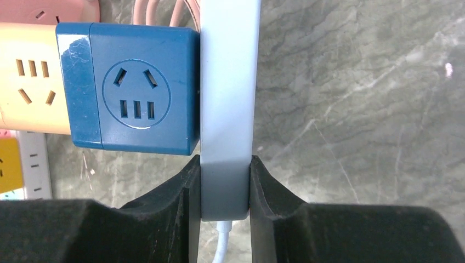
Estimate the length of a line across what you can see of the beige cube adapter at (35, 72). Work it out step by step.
Actual size ≈ 5.5 cm
Endpoints: (35, 24), (35, 131)
Size in pixels = 131 - 24 = 107 px
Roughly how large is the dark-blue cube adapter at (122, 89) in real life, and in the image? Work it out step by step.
Actual size ≈ 6.1 cm
Endpoints: (64, 89), (198, 89)
Size in pixels = 198 - 64 = 134 px
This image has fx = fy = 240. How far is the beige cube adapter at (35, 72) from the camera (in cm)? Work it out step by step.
Depth = focal length * actual size / size in pixels = 240 * 5.5 / 107 = 12.3 cm
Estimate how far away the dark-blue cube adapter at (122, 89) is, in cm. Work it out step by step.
Depth = focal length * actual size / size in pixels = 240 * 6.1 / 134 = 10.9 cm
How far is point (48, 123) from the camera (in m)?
0.125
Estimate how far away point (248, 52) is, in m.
0.108
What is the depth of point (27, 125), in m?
0.127
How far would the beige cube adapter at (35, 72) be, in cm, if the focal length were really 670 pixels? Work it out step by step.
Depth = focal length * actual size / size in pixels = 670 * 5.5 / 107 = 34.4 cm
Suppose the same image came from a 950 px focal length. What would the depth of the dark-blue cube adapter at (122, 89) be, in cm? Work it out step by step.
Depth = focal length * actual size / size in pixels = 950 * 6.1 / 134 = 43.2 cm
